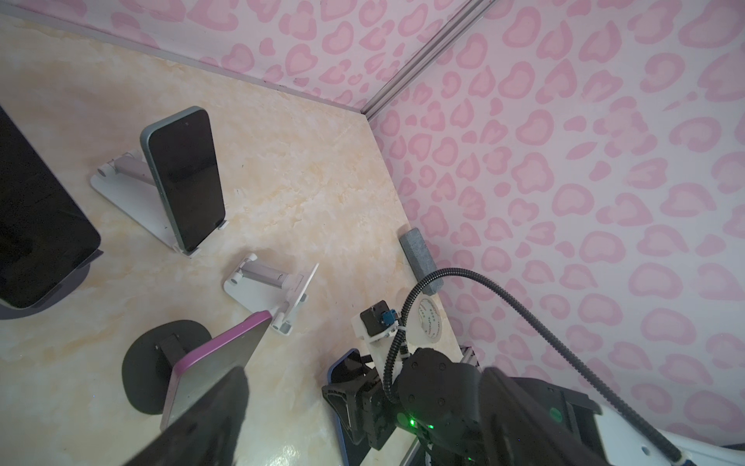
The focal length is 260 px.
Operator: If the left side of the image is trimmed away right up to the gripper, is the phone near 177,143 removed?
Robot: Yes.
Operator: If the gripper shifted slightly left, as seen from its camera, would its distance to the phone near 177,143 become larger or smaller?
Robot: Smaller.
